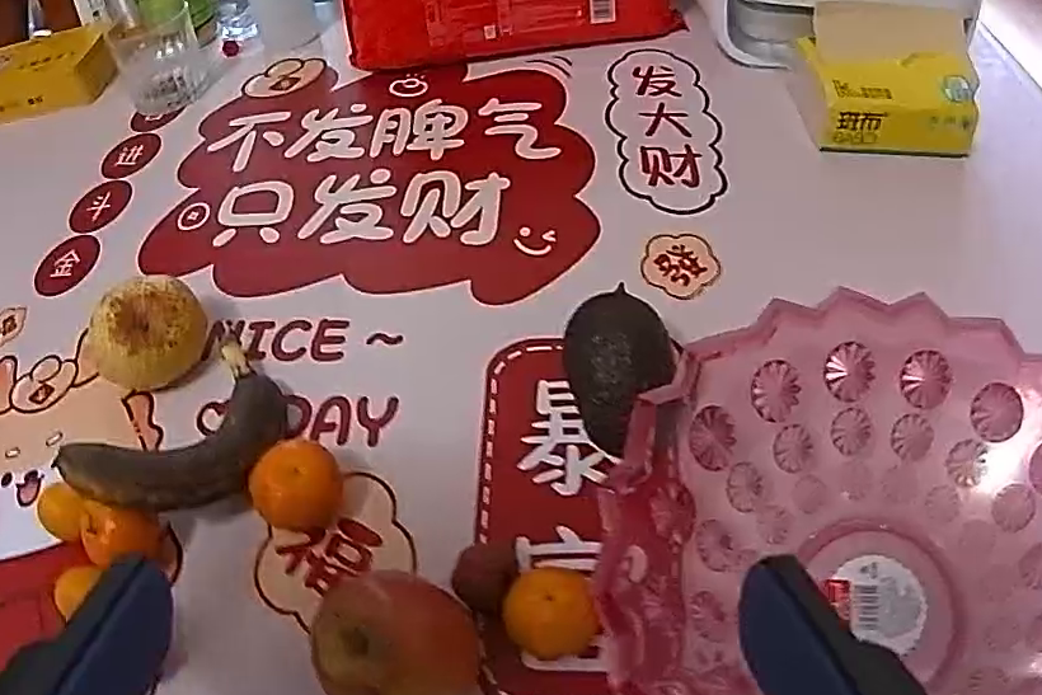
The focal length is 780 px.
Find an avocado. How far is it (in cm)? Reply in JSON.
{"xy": [619, 356], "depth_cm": 36.1}
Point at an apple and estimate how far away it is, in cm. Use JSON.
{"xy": [397, 648], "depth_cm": 28.0}
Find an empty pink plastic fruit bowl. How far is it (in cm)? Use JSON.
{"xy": [1026, 515], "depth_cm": 29.6}
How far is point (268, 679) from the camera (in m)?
0.326
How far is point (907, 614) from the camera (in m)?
0.300
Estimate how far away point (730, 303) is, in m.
0.437
